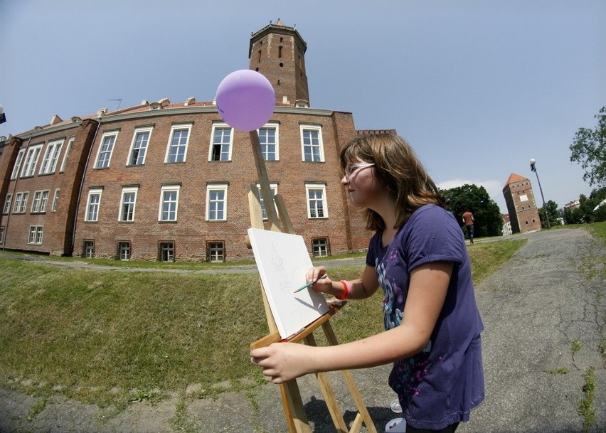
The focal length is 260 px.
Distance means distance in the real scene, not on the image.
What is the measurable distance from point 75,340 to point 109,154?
19.8 meters

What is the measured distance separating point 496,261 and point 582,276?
2.42m

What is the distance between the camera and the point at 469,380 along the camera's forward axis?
114 cm

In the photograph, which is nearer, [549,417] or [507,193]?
[549,417]

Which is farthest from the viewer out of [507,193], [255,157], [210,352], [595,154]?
[507,193]

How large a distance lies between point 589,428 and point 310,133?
63.3ft

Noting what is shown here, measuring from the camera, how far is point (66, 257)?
58.6 feet

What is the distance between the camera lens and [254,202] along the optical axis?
218cm

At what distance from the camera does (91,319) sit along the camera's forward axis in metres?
5.27

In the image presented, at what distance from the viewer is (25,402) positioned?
3598 mm

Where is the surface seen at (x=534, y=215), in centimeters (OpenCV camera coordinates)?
(4795, -29, 5456)

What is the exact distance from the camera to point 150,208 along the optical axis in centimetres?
1788

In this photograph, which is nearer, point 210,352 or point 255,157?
point 255,157

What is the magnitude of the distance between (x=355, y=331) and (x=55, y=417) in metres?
4.39

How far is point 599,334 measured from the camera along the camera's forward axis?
12.2 ft

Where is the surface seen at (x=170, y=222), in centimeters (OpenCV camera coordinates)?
(-881, 38, 1750)

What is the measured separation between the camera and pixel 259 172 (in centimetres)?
241

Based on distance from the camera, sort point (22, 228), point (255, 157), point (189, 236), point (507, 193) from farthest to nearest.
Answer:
point (507, 193), point (22, 228), point (189, 236), point (255, 157)

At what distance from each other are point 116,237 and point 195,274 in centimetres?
1406

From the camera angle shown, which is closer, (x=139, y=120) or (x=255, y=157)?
(x=255, y=157)

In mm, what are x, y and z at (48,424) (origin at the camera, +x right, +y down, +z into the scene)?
(-3065, 2512, 3176)

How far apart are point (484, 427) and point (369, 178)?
9.76ft

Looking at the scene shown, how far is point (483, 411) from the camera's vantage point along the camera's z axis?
111 inches
